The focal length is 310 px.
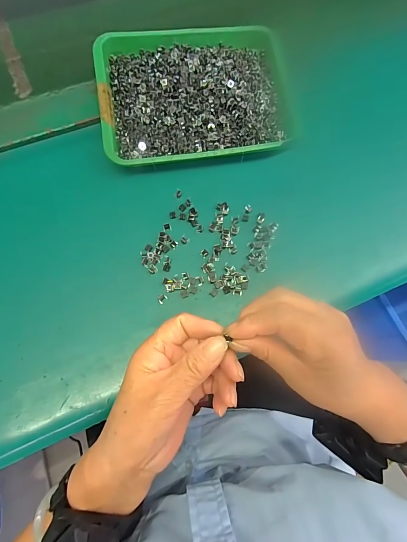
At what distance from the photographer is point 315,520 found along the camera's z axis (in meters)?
0.22

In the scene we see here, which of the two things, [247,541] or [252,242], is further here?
[252,242]

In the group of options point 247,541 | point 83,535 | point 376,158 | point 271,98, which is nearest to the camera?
point 83,535

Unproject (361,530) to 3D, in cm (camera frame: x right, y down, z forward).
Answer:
(10.4, 17.2, 20.6)

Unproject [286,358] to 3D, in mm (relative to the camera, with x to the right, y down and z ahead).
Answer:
(59, 61, 218)

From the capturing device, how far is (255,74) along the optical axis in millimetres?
360

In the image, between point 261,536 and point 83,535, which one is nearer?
point 83,535

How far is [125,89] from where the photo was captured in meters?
0.34

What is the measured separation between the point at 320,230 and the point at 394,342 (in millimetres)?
369

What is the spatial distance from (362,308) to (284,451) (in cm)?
65.5

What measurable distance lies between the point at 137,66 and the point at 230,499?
0.44 m

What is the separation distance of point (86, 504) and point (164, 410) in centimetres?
8.9

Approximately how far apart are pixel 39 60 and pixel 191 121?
200 millimetres

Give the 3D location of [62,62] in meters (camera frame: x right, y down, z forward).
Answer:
(-0.167, -0.247, 0.368)

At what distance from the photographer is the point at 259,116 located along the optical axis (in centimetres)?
35.2

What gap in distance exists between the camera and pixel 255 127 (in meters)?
0.34

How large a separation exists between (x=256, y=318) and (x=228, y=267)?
0.338 ft

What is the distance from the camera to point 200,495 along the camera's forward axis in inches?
10.07

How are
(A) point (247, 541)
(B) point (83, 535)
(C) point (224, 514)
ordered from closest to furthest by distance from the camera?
(B) point (83, 535) → (A) point (247, 541) → (C) point (224, 514)

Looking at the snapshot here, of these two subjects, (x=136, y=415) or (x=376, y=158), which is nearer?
(x=136, y=415)

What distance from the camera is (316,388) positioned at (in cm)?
22.0

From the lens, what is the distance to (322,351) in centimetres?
20.0

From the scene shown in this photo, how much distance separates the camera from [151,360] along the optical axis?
0.23 meters
